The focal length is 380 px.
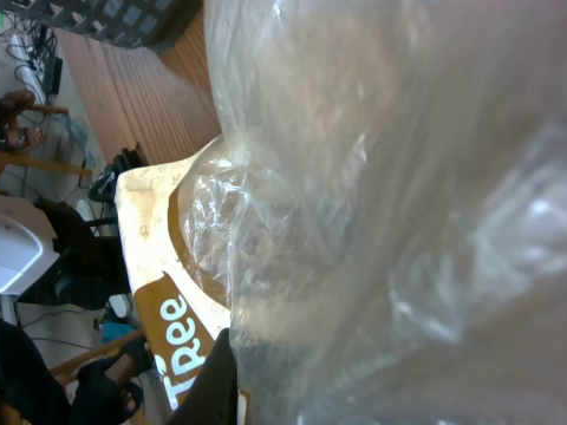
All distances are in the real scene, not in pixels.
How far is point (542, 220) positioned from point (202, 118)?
0.349 m

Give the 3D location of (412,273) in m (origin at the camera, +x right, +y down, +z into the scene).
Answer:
(0.094, 0.044, 0.278)

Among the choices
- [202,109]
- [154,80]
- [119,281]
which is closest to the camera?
[119,281]

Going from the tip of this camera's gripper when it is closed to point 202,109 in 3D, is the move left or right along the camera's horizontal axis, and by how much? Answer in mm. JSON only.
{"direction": "left", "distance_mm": 95}

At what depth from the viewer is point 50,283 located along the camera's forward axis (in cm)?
36.1

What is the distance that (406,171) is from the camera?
29.1 centimetres

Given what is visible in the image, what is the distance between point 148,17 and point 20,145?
1577 mm

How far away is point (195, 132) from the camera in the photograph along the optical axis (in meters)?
0.452

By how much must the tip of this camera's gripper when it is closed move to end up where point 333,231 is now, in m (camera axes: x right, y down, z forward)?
(0.037, -0.020, 0.189)

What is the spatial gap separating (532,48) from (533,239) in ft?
0.425

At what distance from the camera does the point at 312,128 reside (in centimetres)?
29.7

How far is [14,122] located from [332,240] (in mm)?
1890

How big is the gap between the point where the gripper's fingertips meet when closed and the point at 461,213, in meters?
0.224

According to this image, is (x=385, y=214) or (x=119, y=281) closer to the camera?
(x=385, y=214)

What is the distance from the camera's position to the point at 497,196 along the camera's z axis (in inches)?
10.56

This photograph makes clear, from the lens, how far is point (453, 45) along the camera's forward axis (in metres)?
0.280

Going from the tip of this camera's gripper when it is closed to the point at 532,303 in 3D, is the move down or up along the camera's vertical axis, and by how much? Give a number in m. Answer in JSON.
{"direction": "down", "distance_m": 0.027}

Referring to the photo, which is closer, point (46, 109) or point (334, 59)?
point (334, 59)

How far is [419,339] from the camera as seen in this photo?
0.867ft

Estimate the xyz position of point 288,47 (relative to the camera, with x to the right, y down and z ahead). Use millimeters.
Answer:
(4, -131, 304)

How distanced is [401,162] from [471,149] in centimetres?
5.0

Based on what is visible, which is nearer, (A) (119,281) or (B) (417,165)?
(B) (417,165)

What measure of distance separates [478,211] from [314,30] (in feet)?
0.617

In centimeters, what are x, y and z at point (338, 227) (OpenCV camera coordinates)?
(4.1, 1.1, 28.6)

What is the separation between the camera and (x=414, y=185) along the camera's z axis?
0.946 ft

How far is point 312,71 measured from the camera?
305 mm

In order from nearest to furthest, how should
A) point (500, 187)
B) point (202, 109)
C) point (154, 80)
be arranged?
point (500, 187) → point (202, 109) → point (154, 80)
